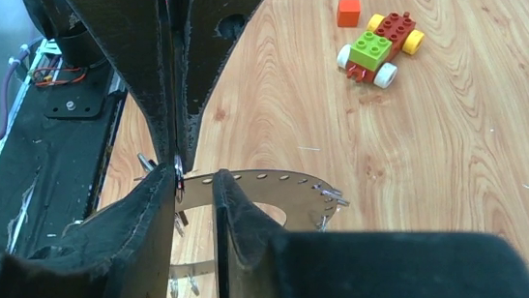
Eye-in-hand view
- How far is the toy brick car near (392, 37) in front of your fingers, counting only the direction they point? Roughly is fine.
- Close to 29 cm.
- Sideways adjustment for the toy brick car near (392, 37)? Roughly is fine.
- Something like 21 cm to the right.
- Is the gripper more to the left than the orange cube near (348, 11) is? Reply YES or NO.
- YES.
- Suppose you drive the end effector forward by 21 cm. Would you still come up short of the orange cube near (348, 11)? Reply YES or NO.
- YES.
